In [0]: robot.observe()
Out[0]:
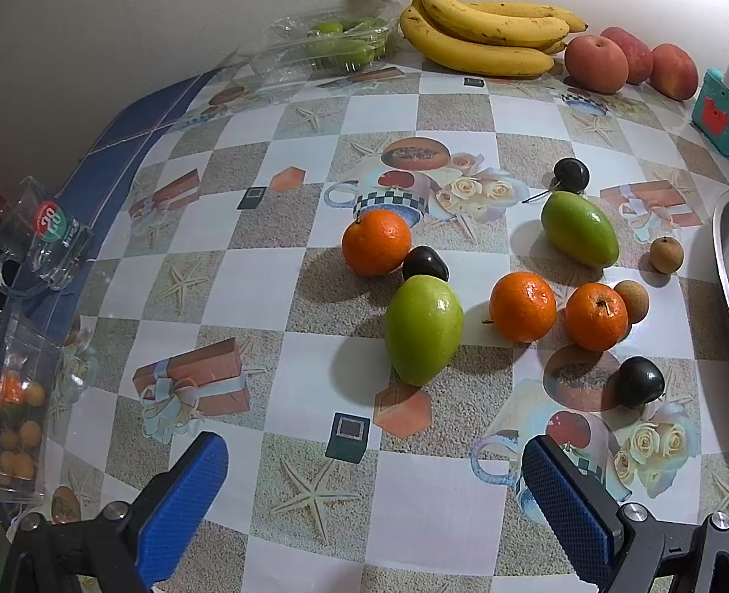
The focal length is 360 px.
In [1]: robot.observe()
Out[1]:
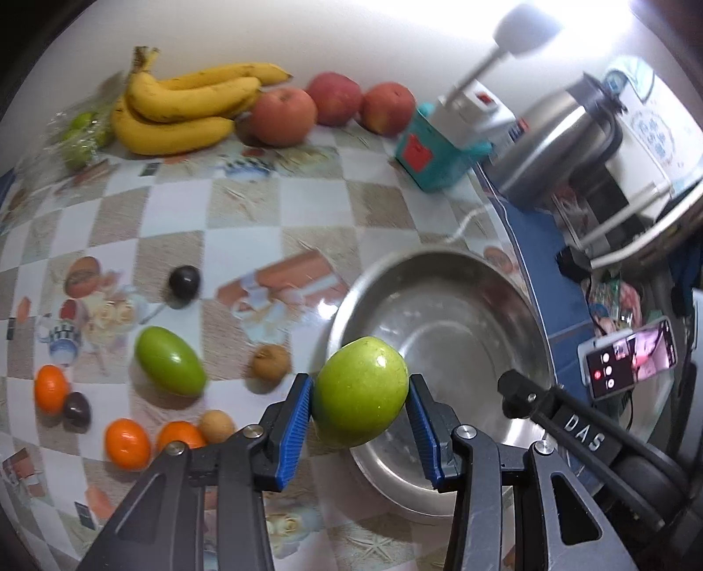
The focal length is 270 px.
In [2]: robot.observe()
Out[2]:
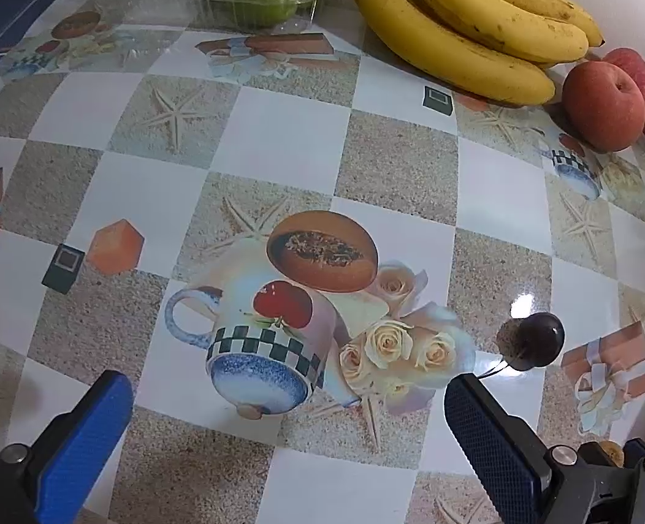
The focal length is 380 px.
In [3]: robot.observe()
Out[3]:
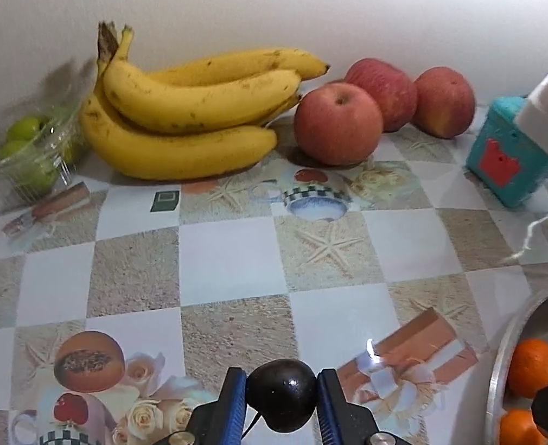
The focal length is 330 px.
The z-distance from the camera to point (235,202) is 24.8 centimetres.
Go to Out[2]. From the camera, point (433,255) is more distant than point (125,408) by 9.0 centimetres.
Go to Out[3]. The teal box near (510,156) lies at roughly 24.5 centimetres from the camera.
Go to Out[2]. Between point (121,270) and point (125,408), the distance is 9.0 centimetres.
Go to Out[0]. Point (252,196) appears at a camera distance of 27.7 centimetres.
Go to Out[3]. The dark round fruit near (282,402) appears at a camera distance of 10.4 centimetres.
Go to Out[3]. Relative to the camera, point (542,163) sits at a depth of 21.9 centimetres.
